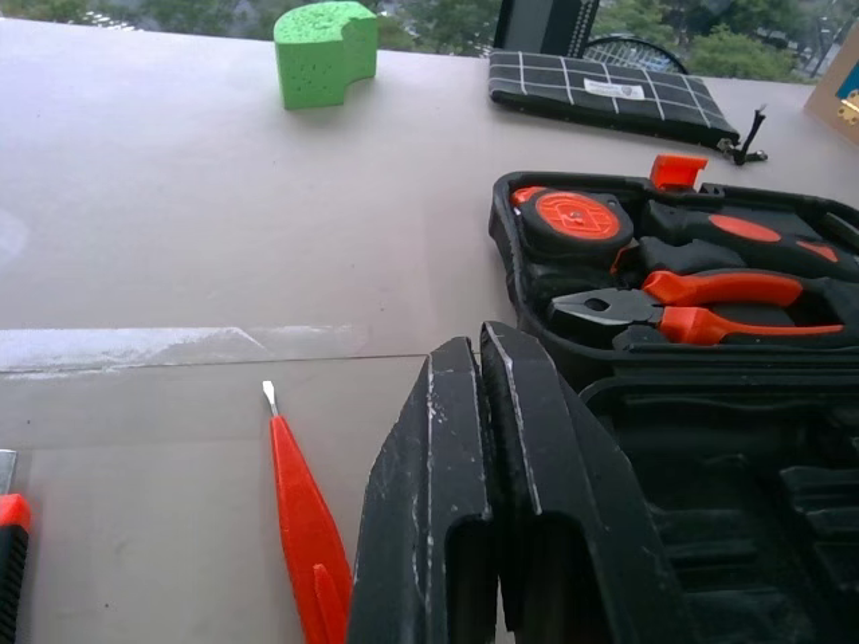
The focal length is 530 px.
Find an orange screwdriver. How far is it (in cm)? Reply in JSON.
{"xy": [314, 553], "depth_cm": 15.8}
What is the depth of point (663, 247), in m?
0.268
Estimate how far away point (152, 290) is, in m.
0.242
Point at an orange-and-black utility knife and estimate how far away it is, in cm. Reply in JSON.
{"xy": [14, 503], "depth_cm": 16.0}
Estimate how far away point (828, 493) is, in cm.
18.3
